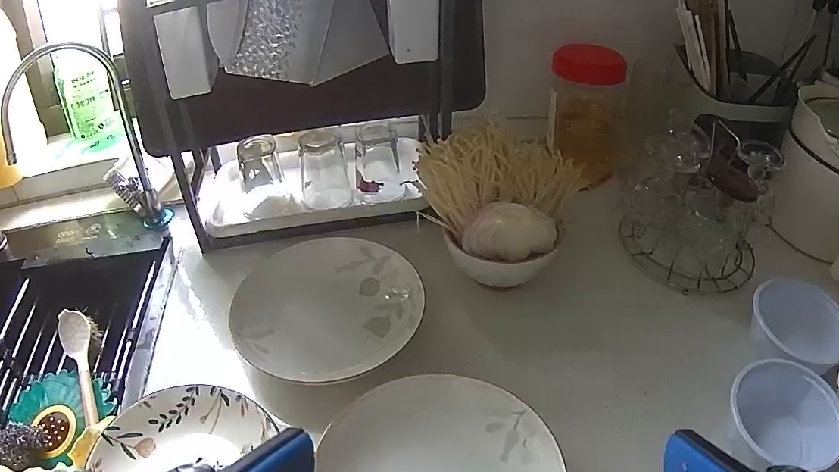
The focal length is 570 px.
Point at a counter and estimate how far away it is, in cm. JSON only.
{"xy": [613, 359], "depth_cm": 52.9}
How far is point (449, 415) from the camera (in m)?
0.452
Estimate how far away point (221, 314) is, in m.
0.535
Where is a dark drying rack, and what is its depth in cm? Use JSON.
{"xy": [447, 17], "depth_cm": 49.2}
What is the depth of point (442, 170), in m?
0.537
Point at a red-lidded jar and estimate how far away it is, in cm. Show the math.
Location: (587, 109)
Endpoints: (549, 111), (621, 118)
Apparent span = √((621 - 549)² + (118 - 111)²) = 72 px
Real span ≈ 9.1 cm
Depth = focal length × real span / apparent span = 570 × 9.1 / 72 = 72.0 cm
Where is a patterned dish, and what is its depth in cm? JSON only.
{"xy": [182, 435], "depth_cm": 43.0}
